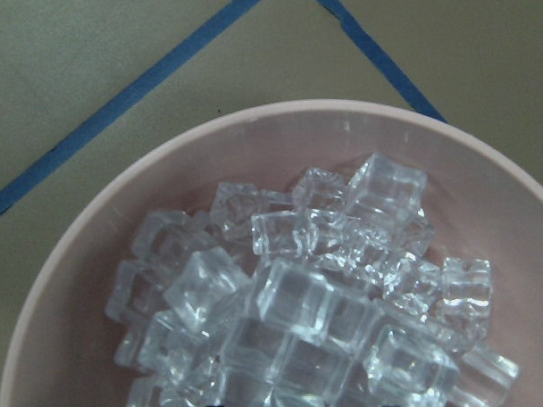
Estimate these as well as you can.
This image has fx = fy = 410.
- the spot at (276, 145) depth value: 154mm
- the spot at (429, 294) depth value: 176mm
- depth reading for the spot at (304, 345): 163mm
- measured distance the spot at (276, 145) to the spot at (287, 303): 62mm
- distance from the spot at (109, 380) to the spot at (304, 345): 83mm
- distance from camera to the spot at (109, 380): 171mm
- the spot at (492, 386) camera depth: 175mm
